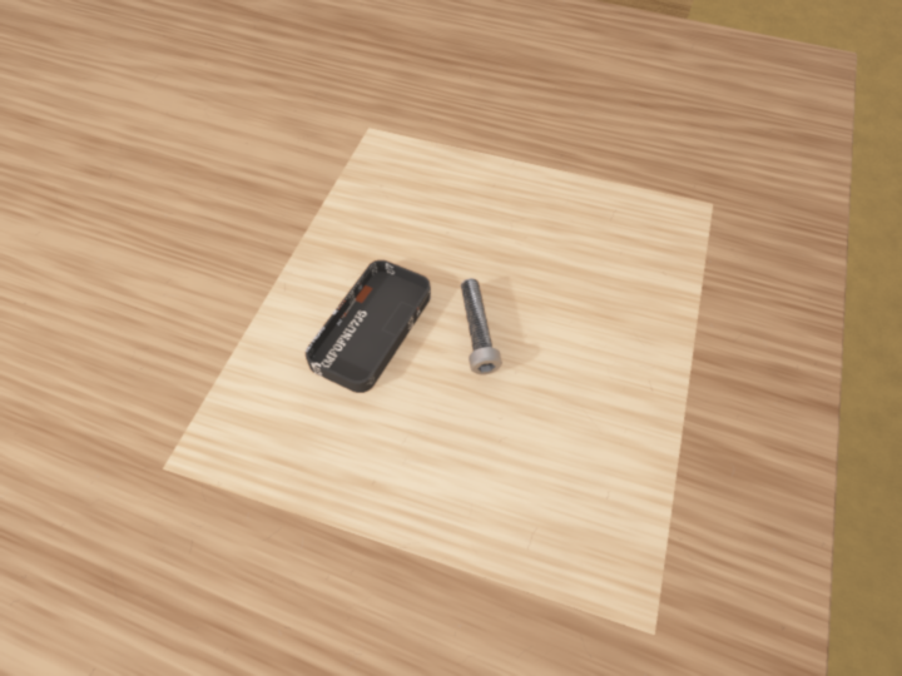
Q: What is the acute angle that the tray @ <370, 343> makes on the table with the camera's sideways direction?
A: roughly 63°
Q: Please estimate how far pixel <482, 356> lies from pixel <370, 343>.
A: roughly 3.7 in
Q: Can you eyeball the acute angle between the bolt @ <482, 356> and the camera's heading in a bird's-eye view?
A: roughly 8°
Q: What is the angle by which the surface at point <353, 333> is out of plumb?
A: roughly 90°
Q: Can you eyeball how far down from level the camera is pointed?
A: roughly 57°
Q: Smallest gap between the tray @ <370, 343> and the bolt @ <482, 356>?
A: roughly 1.0 in
